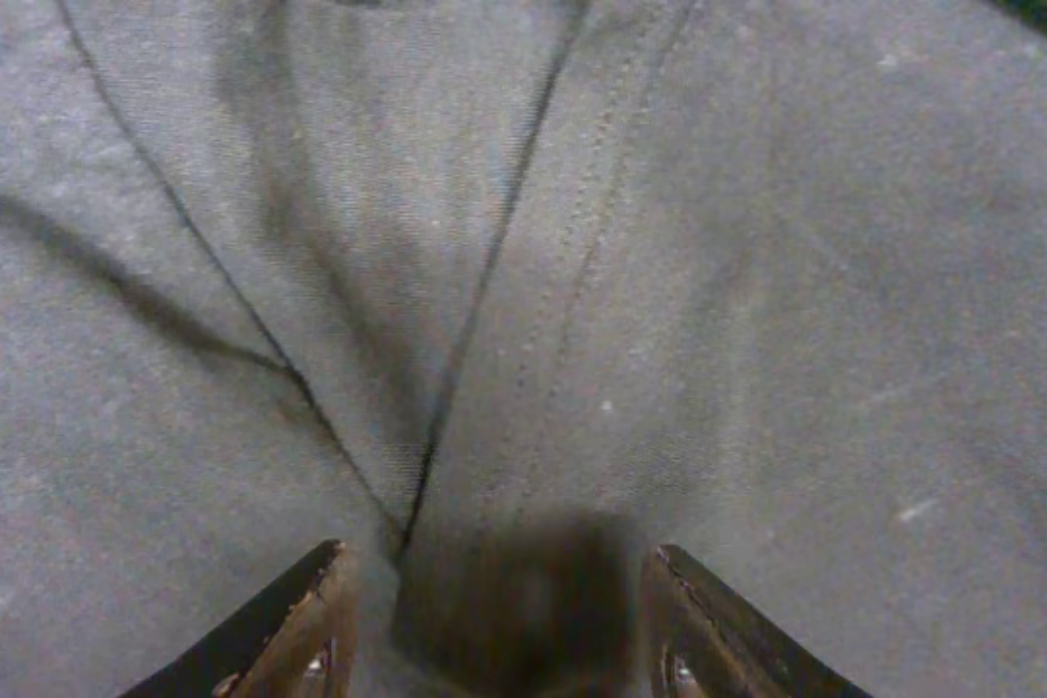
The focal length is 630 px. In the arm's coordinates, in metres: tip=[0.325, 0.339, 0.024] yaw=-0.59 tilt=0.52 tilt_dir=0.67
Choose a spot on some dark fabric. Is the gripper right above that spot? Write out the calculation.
Dark fabric: pixel (400, 278)
Where the gripper would land: (471, 535)
Offset right in the picture ≈ -0.014 m
Offset up in the picture ≈ 0.050 m
Picture right, in the arm's axes = (cos(yaw), sin(yaw)) = (cos(-0.59), sin(-0.59)) = (0.831, -0.556)
Picture up, in the arm's axes = (-sin(yaw), cos(yaw)) = (0.556, 0.831)
Move = offset right × picture right + offset up × picture up = -0.014 × (0.831, -0.556) + 0.050 × (0.556, 0.831) = (0.016, 0.049) m
Goal = tip + move = (0.325, 0.339) + (0.016, 0.049) = (0.341, 0.388) m
Distance to move = √(0.016² + 0.049²) = 0.052 m
Lined up (within 0.02 m)? 0.052 ≥ 0.02, so no
